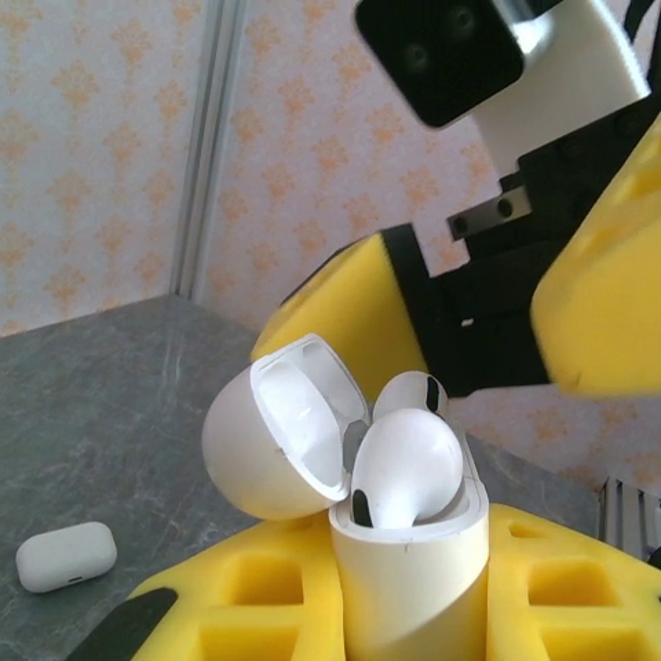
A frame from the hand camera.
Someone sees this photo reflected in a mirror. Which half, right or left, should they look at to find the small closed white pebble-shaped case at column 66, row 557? Right.
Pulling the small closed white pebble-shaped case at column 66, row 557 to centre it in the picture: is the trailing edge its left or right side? Left.
